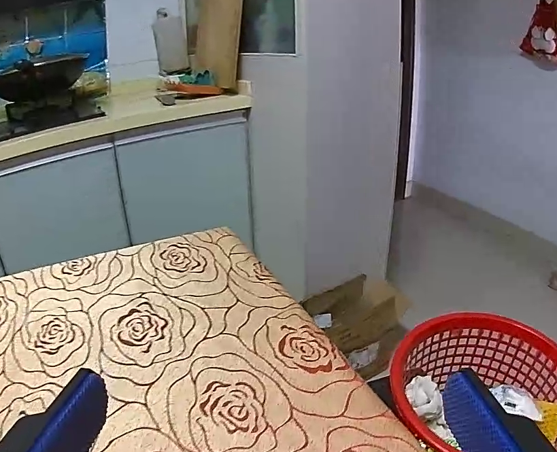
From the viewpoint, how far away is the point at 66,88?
3.632 feet

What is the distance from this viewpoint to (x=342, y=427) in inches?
11.56

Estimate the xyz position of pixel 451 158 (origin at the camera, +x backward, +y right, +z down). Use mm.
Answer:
(-2239, 988, -397)

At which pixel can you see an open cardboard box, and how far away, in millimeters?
(358, 310), 1156 millimeters

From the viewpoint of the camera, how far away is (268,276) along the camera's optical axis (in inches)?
19.37

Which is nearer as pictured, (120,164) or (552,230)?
(120,164)

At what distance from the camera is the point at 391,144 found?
44.16 inches

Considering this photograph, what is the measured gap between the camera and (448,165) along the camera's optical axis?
7.473 feet

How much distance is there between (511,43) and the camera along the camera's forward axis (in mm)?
1687

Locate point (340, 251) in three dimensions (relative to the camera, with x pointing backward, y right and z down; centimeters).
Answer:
(-117.5, 17.5, 7.2)

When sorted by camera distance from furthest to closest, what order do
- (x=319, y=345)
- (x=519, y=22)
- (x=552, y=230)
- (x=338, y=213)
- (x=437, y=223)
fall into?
1. (x=437, y=223)
2. (x=552, y=230)
3. (x=519, y=22)
4. (x=338, y=213)
5. (x=319, y=345)

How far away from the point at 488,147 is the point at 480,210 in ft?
1.181

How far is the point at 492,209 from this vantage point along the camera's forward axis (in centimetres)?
208.2

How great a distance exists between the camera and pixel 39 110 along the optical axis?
3.586 feet

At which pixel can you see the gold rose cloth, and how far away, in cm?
[137, 419], 29.8 cm

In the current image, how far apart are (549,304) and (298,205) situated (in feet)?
4.039

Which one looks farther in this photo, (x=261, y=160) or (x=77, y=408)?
(x=261, y=160)

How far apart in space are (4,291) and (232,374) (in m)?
0.341

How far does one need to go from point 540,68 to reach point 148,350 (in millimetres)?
2028
